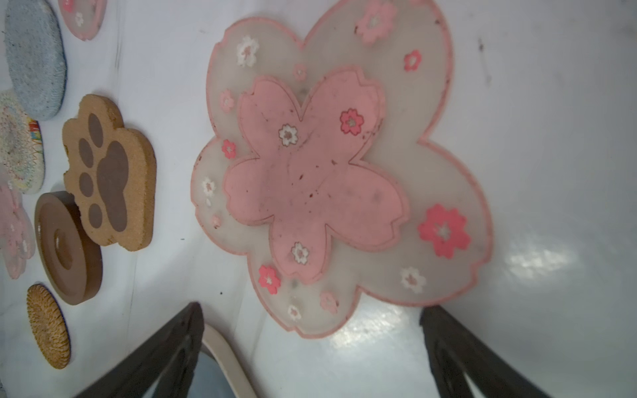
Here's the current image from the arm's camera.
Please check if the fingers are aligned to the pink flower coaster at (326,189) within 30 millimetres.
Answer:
nope
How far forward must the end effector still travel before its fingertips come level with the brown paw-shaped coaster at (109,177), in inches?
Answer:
4 inches
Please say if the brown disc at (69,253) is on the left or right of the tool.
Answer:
left
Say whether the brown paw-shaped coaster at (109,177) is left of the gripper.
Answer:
yep
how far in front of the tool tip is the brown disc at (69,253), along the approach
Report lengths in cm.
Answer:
11 centimetres
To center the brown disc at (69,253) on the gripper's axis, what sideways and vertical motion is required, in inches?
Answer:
9 inches left, then 3 inches down
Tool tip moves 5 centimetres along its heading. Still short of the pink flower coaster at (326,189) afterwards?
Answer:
nope
